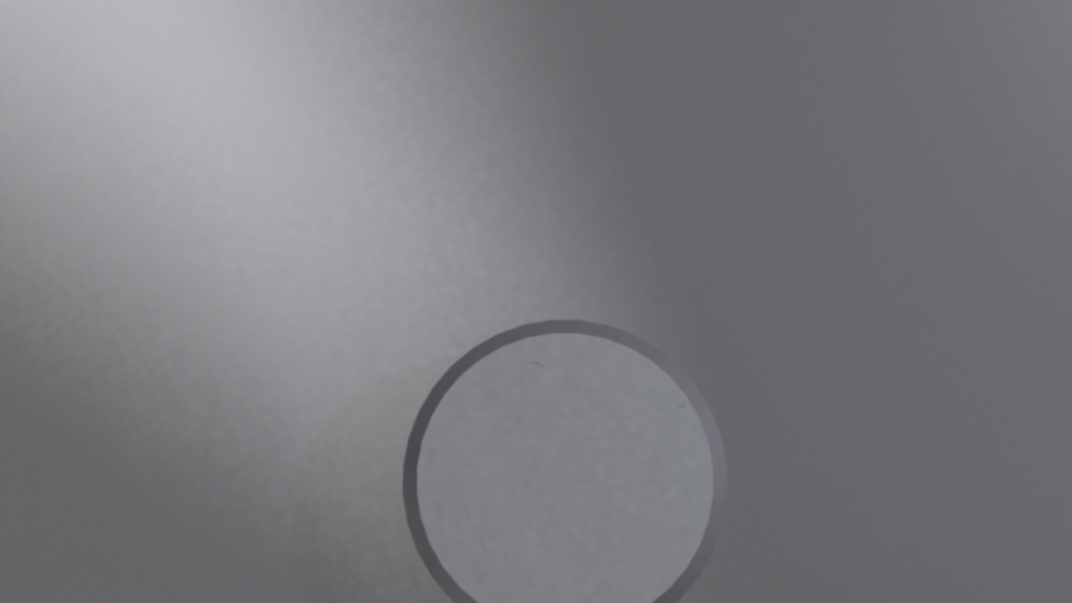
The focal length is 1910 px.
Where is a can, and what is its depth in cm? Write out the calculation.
Position in the image: (564, 471)
Endpoints: (404, 461), (725, 461)
Apparent size = 725 - 404 = 321 px
Actual size: about 8.3 cm
Distance = focal length * actual size / apparent size = 1910 * 8.3 / 321 = 49.4 cm
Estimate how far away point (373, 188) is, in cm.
54.2
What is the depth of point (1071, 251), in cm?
53.6
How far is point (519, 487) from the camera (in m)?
0.496
